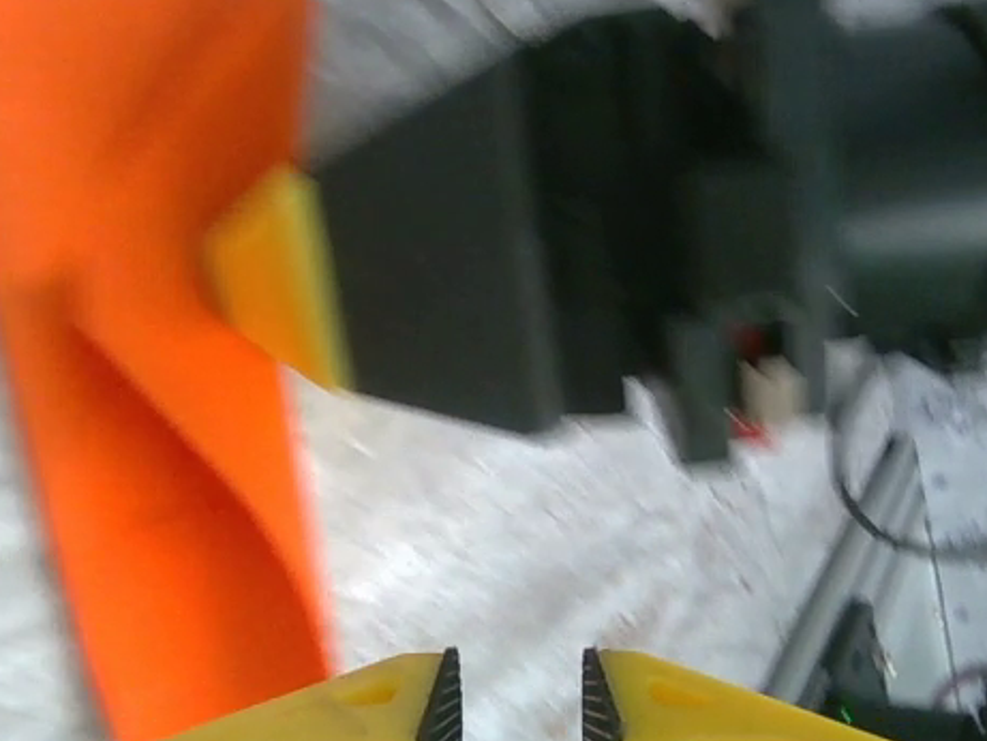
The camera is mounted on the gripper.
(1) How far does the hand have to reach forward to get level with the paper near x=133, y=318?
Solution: 6.3 cm.
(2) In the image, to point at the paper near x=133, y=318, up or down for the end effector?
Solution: Up.
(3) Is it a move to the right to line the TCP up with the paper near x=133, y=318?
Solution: No.
